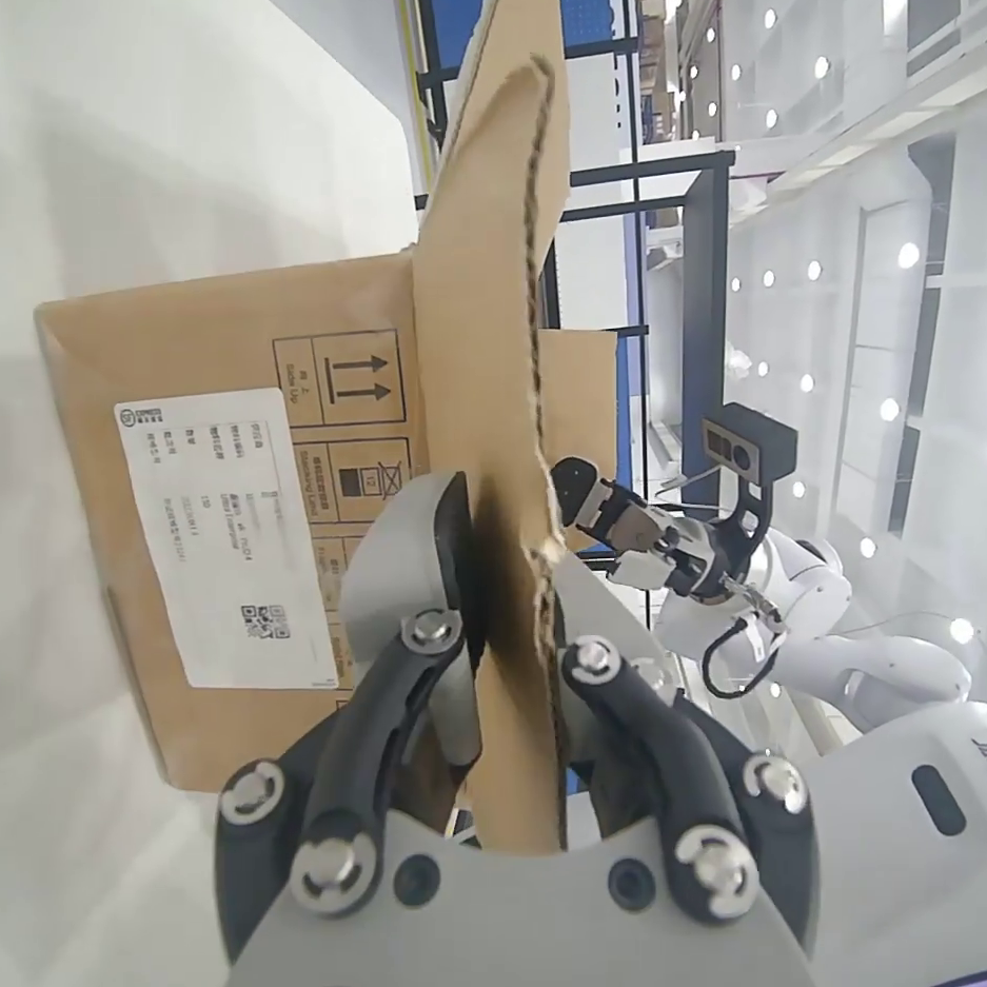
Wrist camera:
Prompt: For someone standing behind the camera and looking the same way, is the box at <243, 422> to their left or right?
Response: left

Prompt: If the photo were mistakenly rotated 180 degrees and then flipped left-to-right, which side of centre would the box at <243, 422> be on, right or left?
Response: left

